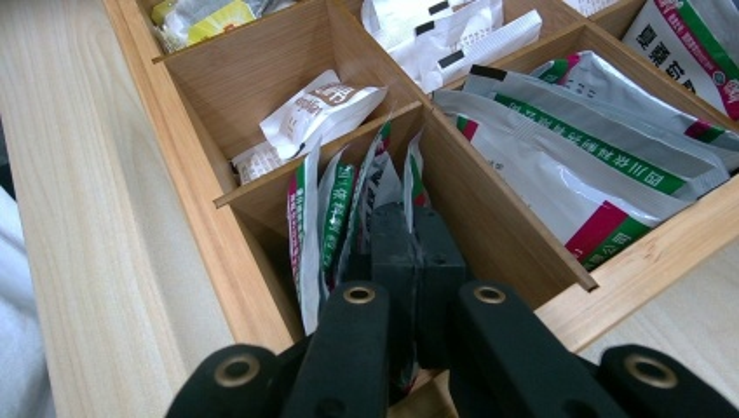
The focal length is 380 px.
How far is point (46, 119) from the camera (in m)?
0.23
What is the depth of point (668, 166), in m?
0.11
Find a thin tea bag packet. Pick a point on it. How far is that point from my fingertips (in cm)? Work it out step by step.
Where the fingertips would meet: at (398, 237), depth ~ 11.2 cm
Thin tea bag packet: at (684, 173), depth ~ 10.5 cm
Ahead = object depth - fingertip depth = 10.5 - 11.2 = -0.7 cm
Right of the fingertips ~ 8.0 cm
Down from the fingertips ~ -1.9 cm
Distance = sqrt(ahead**2 + right**2 + down**2) = sqrt((-0.7)**2 + 8.0**2 + (-1.9)**2) = 8.3 cm
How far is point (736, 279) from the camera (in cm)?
16.2
